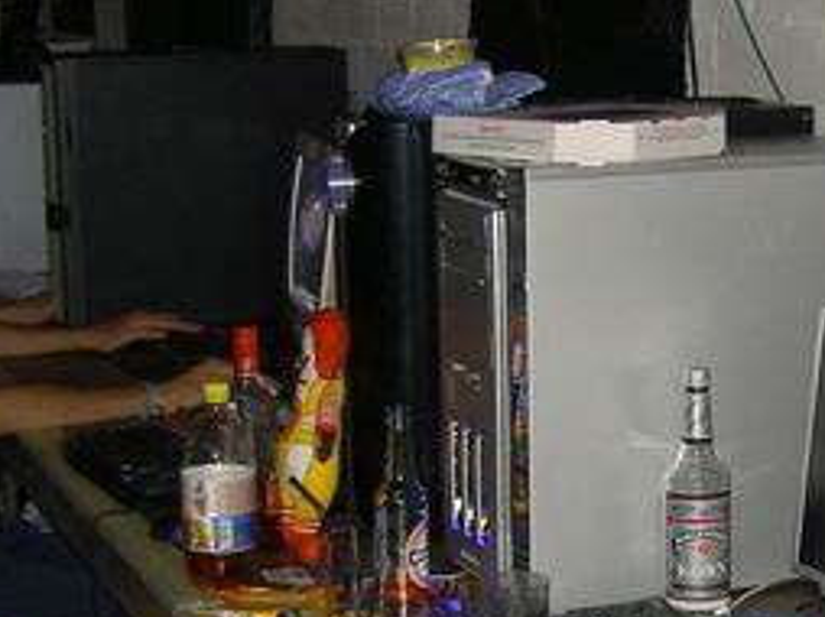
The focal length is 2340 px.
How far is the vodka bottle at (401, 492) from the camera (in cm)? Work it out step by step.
Endpoints: (402, 404), (401, 604)
Physical span: about 23.3 cm
Span in the image = sqrt((402 - 401)^2 + (604 - 404)^2) = 200 px
Distance from the camera = focal length * physical span / span in the image = 2340 * 23.3 / 200 = 272.6 cm
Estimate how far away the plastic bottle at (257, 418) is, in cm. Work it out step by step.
Endpoints: (232, 328), (278, 510)
Physical span: about 24.2 cm
Span in the image = sqrt((278 - 232)^2 + (510 - 328)^2) = 188 px
Distance from the camera = focal length * physical span / span in the image = 2340 * 24.2 / 188 = 301.2 cm
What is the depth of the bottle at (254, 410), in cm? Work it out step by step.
Endpoints: (239, 325), (276, 513)
Physical span: about 24.7 cm
Span in the image = sqrt((276 - 239)^2 + (513 - 325)^2) = 192 px
Distance from the camera = focal length * physical span / span in the image = 2340 * 24.7 / 192 = 301.0 cm
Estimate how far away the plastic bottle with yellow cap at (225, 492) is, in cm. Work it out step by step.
Endpoints: (221, 375), (220, 581)
Physical span: about 25.5 cm
Span in the image = sqrt((221 - 220)^2 + (581 - 375)^2) = 206 px
Distance from the camera = focal length * physical span / span in the image = 2340 * 25.5 / 206 = 289.7 cm
